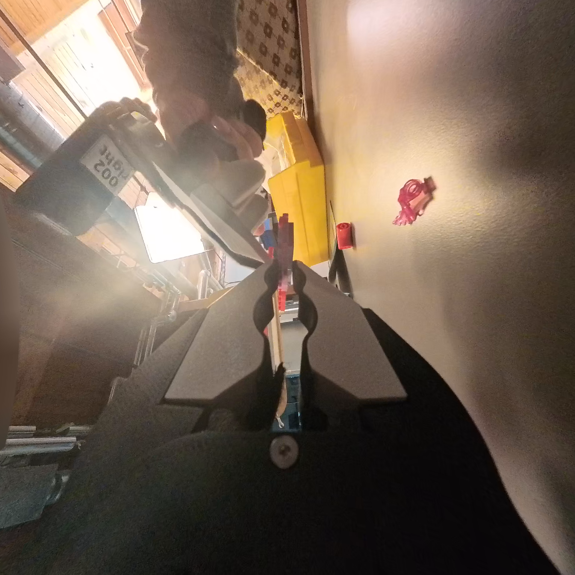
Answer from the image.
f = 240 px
What's the z-distance of the surface at (497, 459) from the camera? Answer in mm.
79 millimetres.
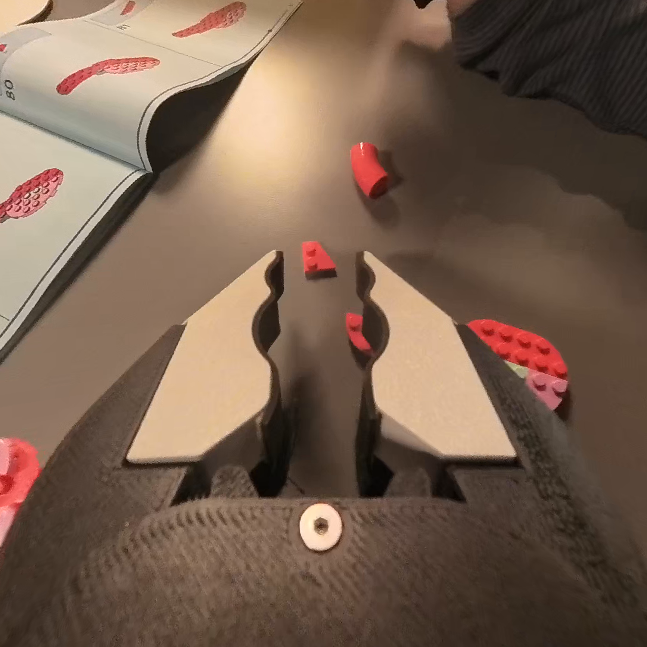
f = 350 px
What's the z-distance of the surface at (422, 280) from the camera? Answer in mm.
169 millimetres.
